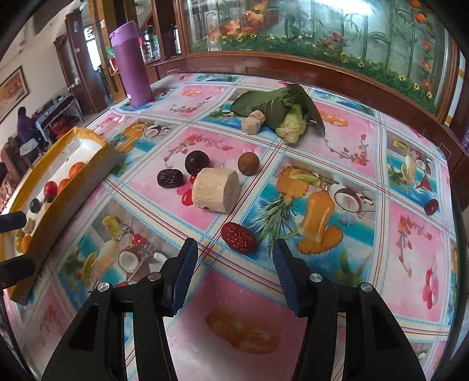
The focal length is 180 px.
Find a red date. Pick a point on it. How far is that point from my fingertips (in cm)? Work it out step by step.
Where the fingertips would meet: at (234, 245), depth ~ 12.9 cm
Red date: at (240, 240), depth ~ 12.7 cm
Ahead = object depth - fingertip depth = 12.7 - 12.9 = -0.2 cm
Right of the fingertips ~ 0.4 cm
Down from the fingertips ~ -0.5 cm
Straight-line distance = sqrt(ahead**2 + right**2 + down**2) = sqrt((-0.2)**2 + 0.4**2 + (-0.5)**2) = 0.7 cm
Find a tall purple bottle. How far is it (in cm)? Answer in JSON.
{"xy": [139, 83], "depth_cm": 31.2}
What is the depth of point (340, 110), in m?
0.240
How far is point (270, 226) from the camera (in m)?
0.147
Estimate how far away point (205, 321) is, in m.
0.103
